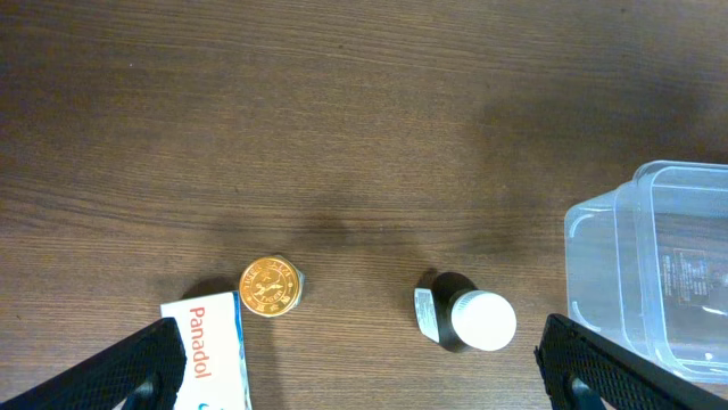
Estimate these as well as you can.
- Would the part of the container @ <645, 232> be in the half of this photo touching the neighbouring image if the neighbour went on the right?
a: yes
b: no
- a
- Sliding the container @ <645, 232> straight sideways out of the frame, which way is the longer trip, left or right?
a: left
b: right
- a
